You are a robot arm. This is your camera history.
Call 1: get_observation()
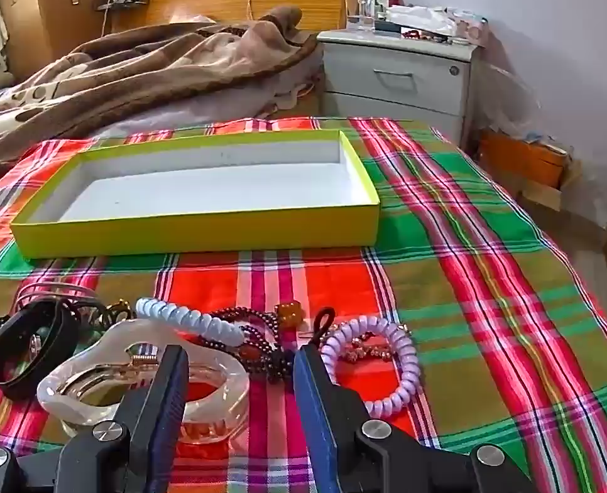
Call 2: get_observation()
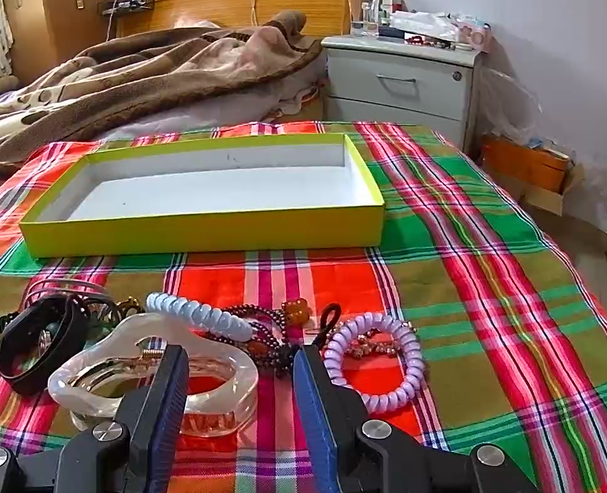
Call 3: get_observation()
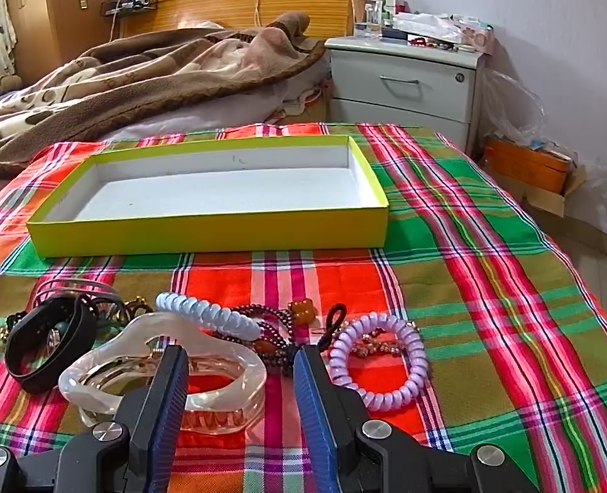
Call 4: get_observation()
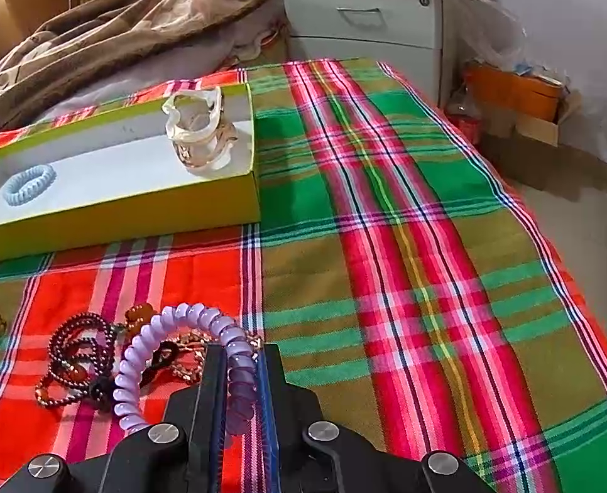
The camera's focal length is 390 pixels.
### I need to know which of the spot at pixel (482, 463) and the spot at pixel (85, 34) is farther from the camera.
the spot at pixel (85, 34)

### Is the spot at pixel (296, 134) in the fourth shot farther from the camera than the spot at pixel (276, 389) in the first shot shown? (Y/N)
Y

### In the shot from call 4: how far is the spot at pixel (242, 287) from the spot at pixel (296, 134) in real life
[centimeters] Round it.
15 cm

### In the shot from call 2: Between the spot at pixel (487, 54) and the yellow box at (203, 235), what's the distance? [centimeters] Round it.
128 cm

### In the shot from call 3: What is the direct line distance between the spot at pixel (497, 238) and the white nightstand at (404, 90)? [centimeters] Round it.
72 cm

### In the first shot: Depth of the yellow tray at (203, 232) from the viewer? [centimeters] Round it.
25 cm

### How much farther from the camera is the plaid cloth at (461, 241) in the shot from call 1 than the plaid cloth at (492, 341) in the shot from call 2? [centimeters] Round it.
7 cm

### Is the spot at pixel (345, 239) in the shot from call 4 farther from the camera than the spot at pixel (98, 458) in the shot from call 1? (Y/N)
Y

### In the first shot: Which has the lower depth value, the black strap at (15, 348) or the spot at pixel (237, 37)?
the black strap at (15, 348)

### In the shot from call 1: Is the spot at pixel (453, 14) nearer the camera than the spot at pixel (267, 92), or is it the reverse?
the spot at pixel (267, 92)

